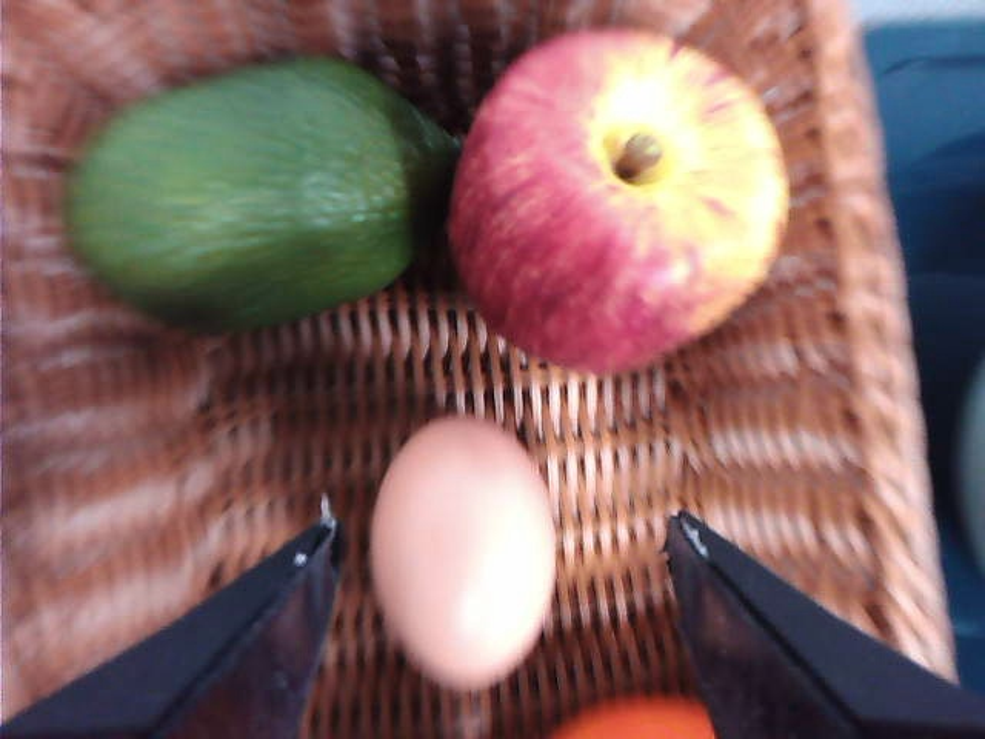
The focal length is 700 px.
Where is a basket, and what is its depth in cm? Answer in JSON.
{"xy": [170, 454], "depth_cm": 17.4}
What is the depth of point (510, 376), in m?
0.197
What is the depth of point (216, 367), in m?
0.187
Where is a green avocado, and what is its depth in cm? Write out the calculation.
Position in the image: (257, 196)
Endpoints: (81, 254), (447, 135)
Span in the image = √((447 − 81)² + (254 − 135)²) = 385 px
True span ≈ 8.2 cm
Depth = focal length × true span ÷ span in the image = 700 × 8.2 ÷ 385 = 14.9 cm
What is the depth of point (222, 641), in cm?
8.5
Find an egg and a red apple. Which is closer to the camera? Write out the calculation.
Egg: at (464, 524), depth ≈ 15.4 cm
Red apple: at (621, 193), depth ≈ 13.1 cm
Depths: 13.1 < 15.4
Closer to the camera: red apple
